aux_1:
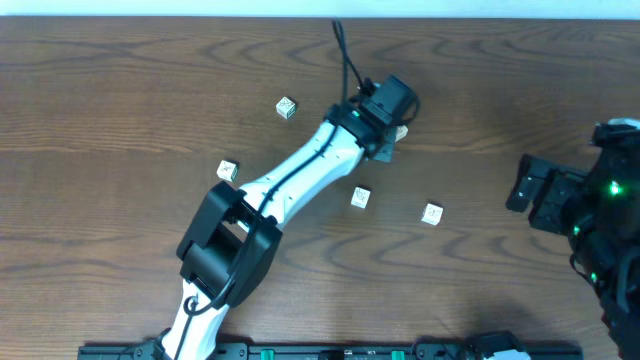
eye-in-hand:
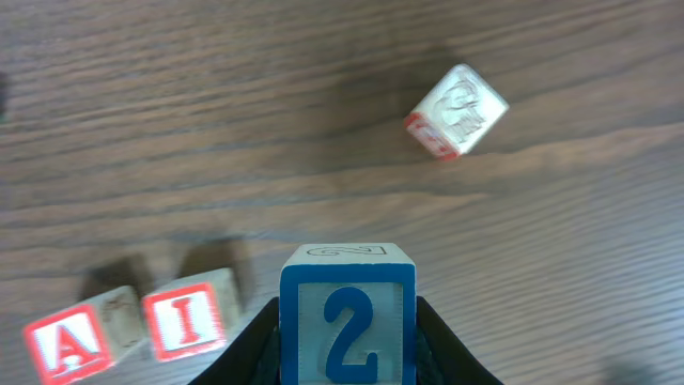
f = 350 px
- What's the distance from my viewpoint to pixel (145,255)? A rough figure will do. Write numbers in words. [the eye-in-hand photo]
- eighteen centimetres
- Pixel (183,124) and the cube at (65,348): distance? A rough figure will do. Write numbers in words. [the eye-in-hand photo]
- eleven centimetres
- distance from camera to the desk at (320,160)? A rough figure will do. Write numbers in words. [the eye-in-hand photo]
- eighteen centimetres
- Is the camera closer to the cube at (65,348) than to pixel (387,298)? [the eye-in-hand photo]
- no
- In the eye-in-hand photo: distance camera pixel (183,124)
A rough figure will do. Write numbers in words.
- eighteen centimetres
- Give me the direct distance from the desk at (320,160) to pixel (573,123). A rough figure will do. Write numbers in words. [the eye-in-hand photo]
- fourteen centimetres
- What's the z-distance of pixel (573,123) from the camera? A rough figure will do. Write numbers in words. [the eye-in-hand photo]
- nineteen centimetres
